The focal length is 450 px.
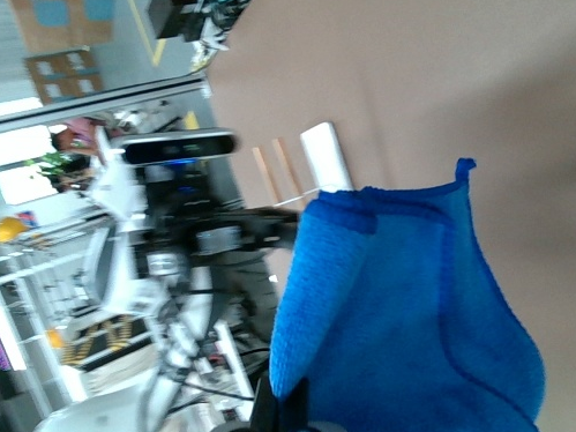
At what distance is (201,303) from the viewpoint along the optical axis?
0.413m

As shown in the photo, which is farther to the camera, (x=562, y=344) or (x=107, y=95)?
(x=107, y=95)

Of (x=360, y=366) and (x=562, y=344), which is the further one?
(x=562, y=344)

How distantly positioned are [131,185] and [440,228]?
306 millimetres

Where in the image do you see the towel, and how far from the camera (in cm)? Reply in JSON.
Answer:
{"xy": [414, 342], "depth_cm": 17.1}

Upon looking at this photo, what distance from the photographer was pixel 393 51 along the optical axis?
675 millimetres

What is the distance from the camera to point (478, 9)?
529mm

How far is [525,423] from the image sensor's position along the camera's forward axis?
0.159m

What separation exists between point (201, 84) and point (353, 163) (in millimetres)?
728

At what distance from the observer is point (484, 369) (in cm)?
17.0

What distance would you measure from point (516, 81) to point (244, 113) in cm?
82.2

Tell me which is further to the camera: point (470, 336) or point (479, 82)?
point (479, 82)

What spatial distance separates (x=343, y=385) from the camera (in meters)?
0.158

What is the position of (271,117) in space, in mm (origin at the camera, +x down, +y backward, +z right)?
(-237, -1098, -38)

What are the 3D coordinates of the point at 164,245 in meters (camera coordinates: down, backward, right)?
(0.025, -0.384, -0.104)

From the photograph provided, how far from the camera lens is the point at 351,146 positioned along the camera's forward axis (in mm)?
843

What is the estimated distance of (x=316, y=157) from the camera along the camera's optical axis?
95.4cm

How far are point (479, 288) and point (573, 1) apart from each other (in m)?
0.407
